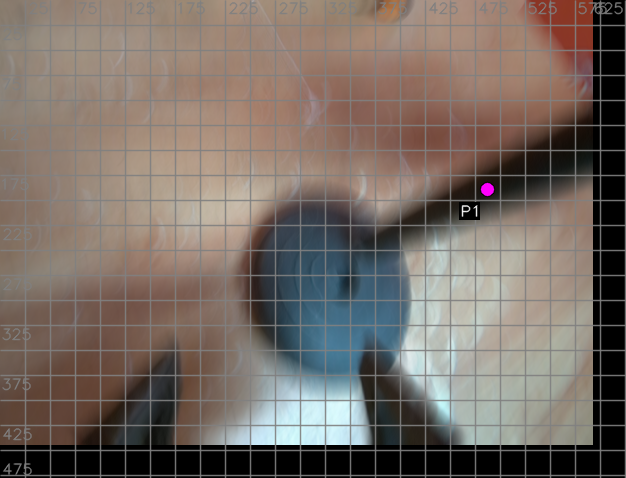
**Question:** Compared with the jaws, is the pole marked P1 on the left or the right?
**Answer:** Right.

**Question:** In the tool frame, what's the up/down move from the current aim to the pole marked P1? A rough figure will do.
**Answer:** 2in up.

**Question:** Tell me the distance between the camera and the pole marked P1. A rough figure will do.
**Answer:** Around 3in.

